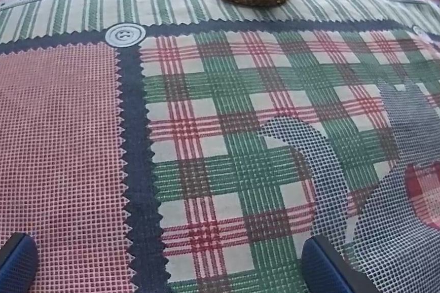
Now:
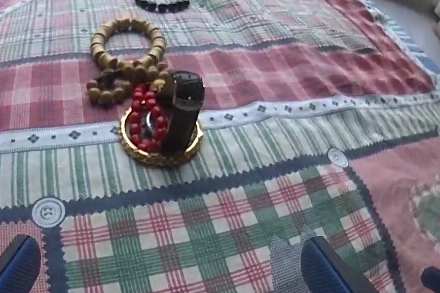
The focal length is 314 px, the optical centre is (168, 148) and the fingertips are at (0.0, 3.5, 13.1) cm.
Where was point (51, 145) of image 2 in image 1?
out of view
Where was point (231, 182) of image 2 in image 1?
[325, 26]
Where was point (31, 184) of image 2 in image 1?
[106, 14]
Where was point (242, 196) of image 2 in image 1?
[339, 39]
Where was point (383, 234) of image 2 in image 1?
out of view
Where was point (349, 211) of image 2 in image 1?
out of view
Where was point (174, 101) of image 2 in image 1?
out of view
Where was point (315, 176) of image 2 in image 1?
[406, 37]
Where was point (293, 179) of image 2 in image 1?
[386, 35]
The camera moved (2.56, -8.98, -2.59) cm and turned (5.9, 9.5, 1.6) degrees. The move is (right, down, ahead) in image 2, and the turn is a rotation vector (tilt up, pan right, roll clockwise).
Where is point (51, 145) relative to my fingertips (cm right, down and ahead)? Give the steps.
Same point in image 1: out of view, so can't triangulate
Depth by eye ≈ 22.9 cm
Right of the camera ≈ -9.0 cm
Down from the camera ≈ -0.3 cm
Offset = (right, down, depth) - fingertips = (-9.0, -0.3, 22.9) - (0.0, 3.5, 13.1) = (-9.0, -3.8, 9.8) cm
Between the fingers? no
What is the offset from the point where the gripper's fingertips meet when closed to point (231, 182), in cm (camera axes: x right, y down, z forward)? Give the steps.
Same point in image 1: (325, 26)
Lens distortion: too large to triangulate
Depth by eye ≈ 22.9 cm
Right of the camera = (x - centre x) · depth / focal length = (231 - 168) · 22.9 / 314 = 4.6 cm
Down from the camera = (y - centre y) · depth / focal length = (182 - 148) · 22.9 / 314 = 2.5 cm
Offset = (right, down, depth) - fingertips = (4.6, 2.5, 22.9) - (0.0, 3.5, 13.1) = (4.6, -1.0, 9.8) cm
Between the fingers? no
